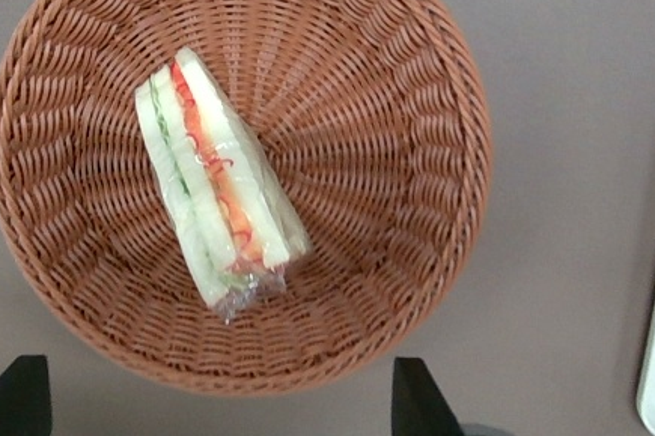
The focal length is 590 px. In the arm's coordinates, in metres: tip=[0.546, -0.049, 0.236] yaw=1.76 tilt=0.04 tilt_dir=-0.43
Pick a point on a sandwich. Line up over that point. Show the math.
Sandwich: pixel (217, 188)
Spot straight below the gripper: (247, 241)
Error right in the picture ≈ -0.015 m
Error up in the picture ≈ 0.021 m
Picture right, in the arm's axes = (cos(yaw), sin(yaw)) = (cos(1.76), sin(1.76)) = (-0.188, 0.982)
Picture up, in the arm's axes = (-sin(yaw), cos(yaw)) = (-0.982, -0.188)
Move = error right · picture right + error up · picture up = -0.015 · (-0.188, 0.982) + 0.021 · (-0.982, -0.188) = (-0.018, -0.019) m
Target = tip + move = (0.546, -0.049) + (-0.018, -0.019) = (0.528, -0.068) m
Distance to move = √((-0.018)² + (-0.019)²) = 0.026 m
Already lined up (within 0.02 m)? 0.026 ≥ 0.02, so no
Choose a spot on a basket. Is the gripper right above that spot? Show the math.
Basket: pixel (416, 98)
Spot straight below the gripper: (247, 241)
Error right in the picture ≈ 0.099 m
Error up in the picture ≈ 0.060 m
Picture right, in the arm's axes = (cos(yaw), sin(yaw)) = (cos(1.76), sin(1.76)) = (-0.188, 0.982)
Picture up, in the arm's axes = (-sin(yaw), cos(yaw)) = (-0.982, -0.188)
Move = error right · picture right + error up · picture up = 0.099 · (-0.188, 0.982) + 0.060 · (-0.982, -0.188) = (-0.078, 0.086) m
Target = tip + move = (0.546, -0.049) + (-0.078, 0.086) = (0.468, 0.037) m
Distance to move = √((-0.078)² + 0.086²) = 0.116 m
Lined up (within 0.02 m)? 0.116 ≥ 0.02, so no
